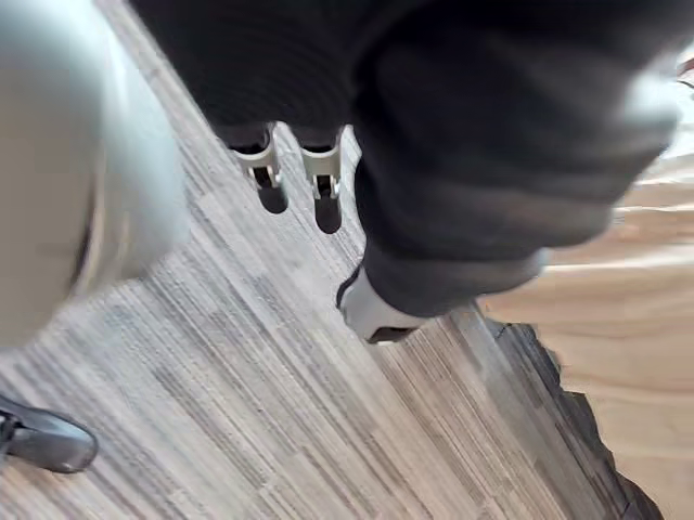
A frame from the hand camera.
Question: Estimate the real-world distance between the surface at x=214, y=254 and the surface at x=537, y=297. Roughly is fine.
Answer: 22 inches.

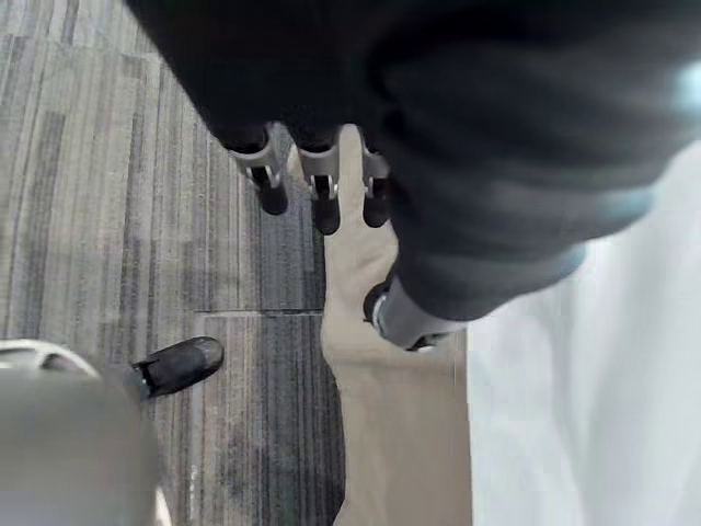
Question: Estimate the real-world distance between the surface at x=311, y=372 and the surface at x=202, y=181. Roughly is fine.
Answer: 15 inches.

